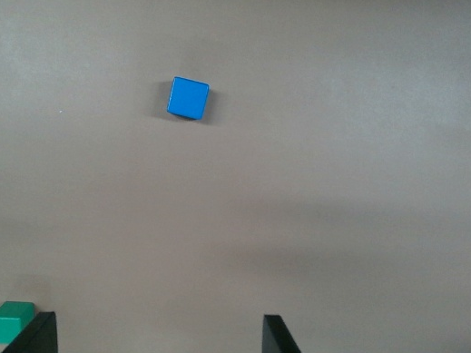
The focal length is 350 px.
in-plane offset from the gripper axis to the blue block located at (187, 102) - 1.5 centimetres right / 14.9 centimetres up
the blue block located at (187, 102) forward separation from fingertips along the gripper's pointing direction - 33.8 centimetres
